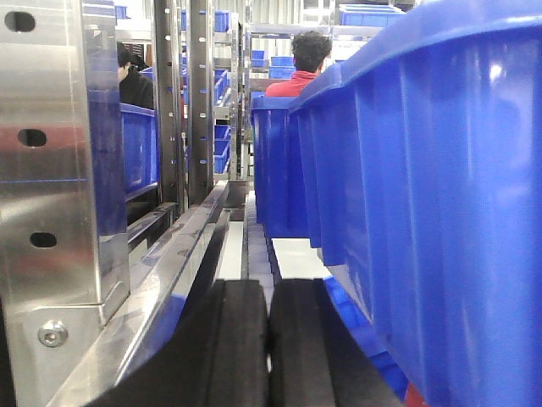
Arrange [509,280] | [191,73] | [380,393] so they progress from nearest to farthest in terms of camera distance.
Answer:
[380,393] < [509,280] < [191,73]

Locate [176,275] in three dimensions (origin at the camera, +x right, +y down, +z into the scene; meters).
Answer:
(-0.068, 0.074, 0.347)

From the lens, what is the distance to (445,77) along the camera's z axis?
15.0cm

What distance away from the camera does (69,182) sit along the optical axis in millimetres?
207

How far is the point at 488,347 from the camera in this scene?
156 millimetres

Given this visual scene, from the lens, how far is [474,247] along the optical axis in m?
0.151

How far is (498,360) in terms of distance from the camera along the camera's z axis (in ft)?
0.511

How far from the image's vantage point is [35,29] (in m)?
0.191

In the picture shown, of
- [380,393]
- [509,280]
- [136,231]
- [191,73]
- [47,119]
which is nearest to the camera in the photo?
[380,393]

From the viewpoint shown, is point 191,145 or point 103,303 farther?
point 191,145

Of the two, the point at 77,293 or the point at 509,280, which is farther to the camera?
the point at 77,293

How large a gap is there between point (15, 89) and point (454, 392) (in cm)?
23.0

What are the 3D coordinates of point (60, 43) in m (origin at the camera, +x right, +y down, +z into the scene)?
(-0.090, -0.064, 0.193)

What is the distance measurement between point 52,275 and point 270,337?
6.69 inches

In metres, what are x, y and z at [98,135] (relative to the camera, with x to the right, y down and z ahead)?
(-0.080, -0.025, 0.213)

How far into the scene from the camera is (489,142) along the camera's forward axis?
0.462ft

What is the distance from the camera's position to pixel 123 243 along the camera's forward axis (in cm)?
25.6

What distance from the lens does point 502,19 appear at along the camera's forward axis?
0.403 ft

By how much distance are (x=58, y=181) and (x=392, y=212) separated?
0.539 ft

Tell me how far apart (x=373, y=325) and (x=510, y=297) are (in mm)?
114

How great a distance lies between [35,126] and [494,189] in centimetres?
19.3

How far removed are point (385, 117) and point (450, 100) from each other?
56 mm
